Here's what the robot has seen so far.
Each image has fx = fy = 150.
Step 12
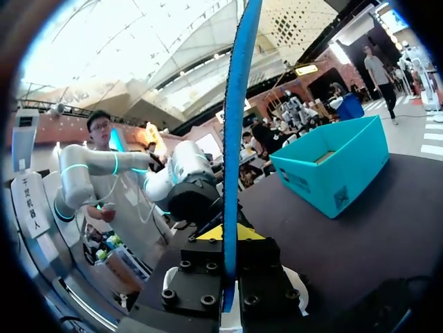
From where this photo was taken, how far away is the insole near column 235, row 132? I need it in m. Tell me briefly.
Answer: 0.06 m or so.
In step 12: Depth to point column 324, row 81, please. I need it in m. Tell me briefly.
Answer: Maybe 4.56 m.
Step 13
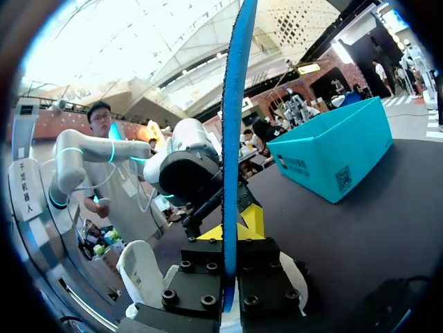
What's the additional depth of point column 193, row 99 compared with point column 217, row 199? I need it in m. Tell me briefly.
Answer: Close to 6.27 m.
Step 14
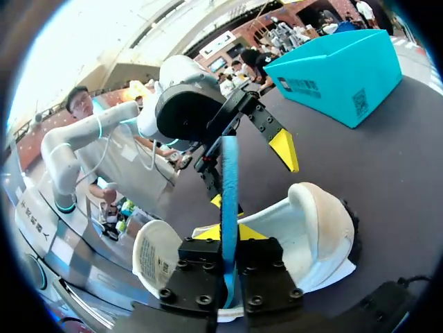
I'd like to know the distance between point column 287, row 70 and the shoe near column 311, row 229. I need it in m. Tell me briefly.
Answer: Just about 0.37 m.
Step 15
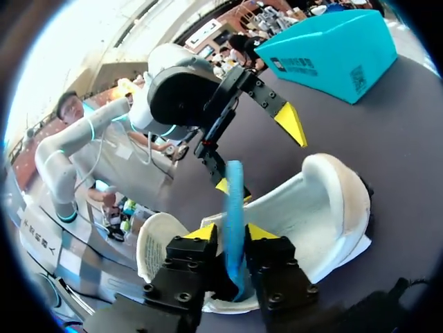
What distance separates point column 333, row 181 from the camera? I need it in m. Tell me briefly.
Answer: Maybe 0.06 m.
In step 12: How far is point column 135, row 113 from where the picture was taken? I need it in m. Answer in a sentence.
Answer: Point column 135, row 113 sits about 4.80 m away.
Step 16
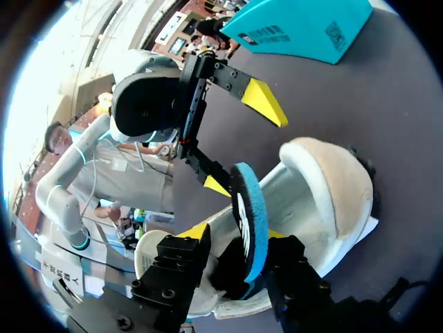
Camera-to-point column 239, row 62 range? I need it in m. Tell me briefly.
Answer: About 0.46 m from the camera.
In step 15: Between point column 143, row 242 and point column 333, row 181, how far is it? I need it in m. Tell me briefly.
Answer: About 0.12 m apart.
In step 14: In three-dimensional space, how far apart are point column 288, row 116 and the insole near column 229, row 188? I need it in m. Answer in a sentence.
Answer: It's about 0.39 m.
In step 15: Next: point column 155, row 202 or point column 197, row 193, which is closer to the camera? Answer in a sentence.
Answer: That's point column 197, row 193.
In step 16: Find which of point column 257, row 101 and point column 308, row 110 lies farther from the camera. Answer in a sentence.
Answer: That would be point column 308, row 110.
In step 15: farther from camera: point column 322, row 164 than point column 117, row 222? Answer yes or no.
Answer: no
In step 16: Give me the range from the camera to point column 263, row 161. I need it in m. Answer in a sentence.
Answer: It's roughly 0.24 m from the lens.
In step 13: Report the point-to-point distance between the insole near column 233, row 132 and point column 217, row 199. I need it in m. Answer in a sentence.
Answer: They're about 0.18 m apart.
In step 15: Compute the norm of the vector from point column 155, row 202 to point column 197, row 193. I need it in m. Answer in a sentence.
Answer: My estimate is 0.55 m.
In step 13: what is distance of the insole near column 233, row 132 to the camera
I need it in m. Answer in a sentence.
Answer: The camera is 0.06 m from the insole near column 233, row 132.
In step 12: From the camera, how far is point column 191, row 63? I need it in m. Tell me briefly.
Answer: Looks like 4.47 m.
